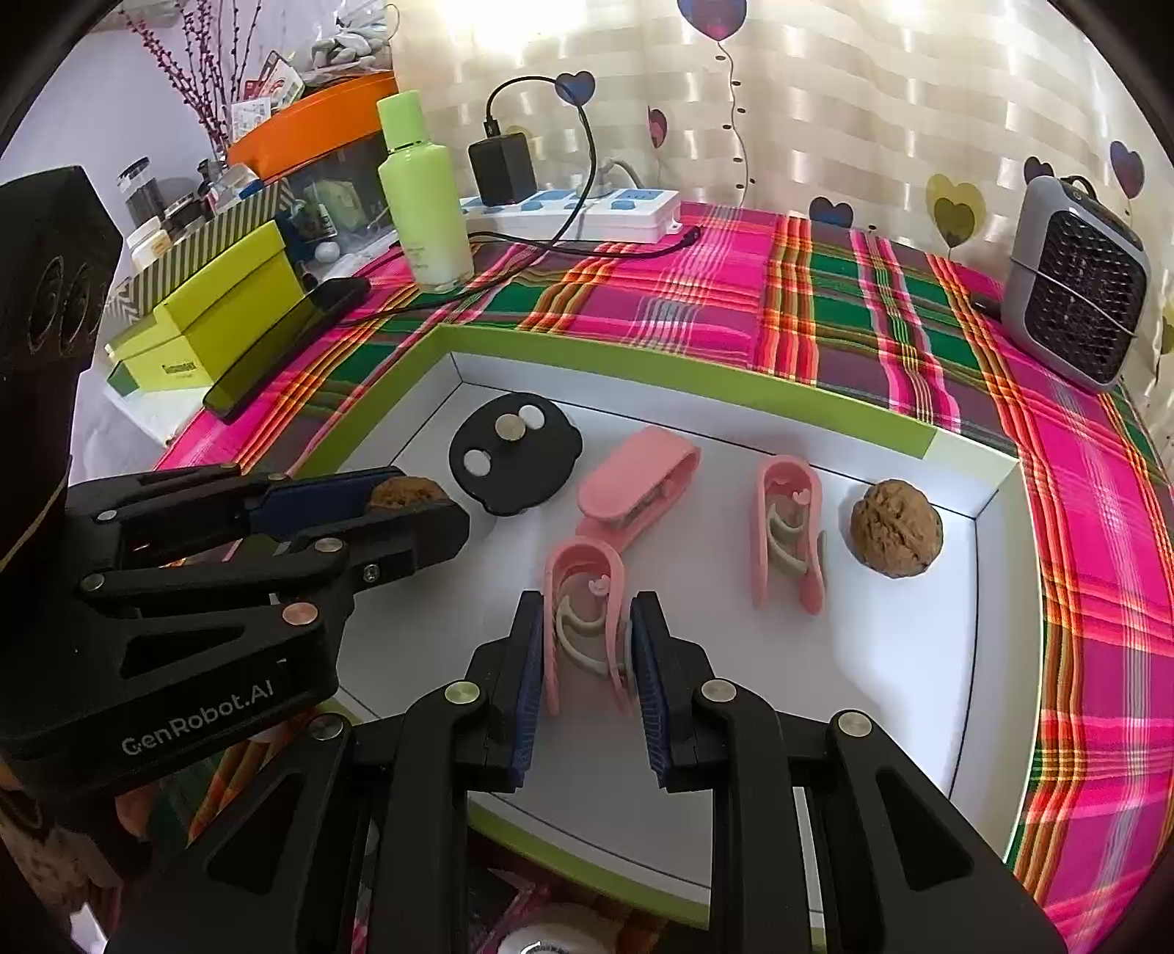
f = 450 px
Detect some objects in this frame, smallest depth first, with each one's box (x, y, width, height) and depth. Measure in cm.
1. black round plastic part: [449, 393, 134, 124], 15.4 cm
2. light green bottle: [377, 90, 97, 203], 22.6 cm
3. white power strip: [462, 189, 220, 54], 28.6 cm
4. black power adapter: [468, 120, 69, 86], 30.8 cm

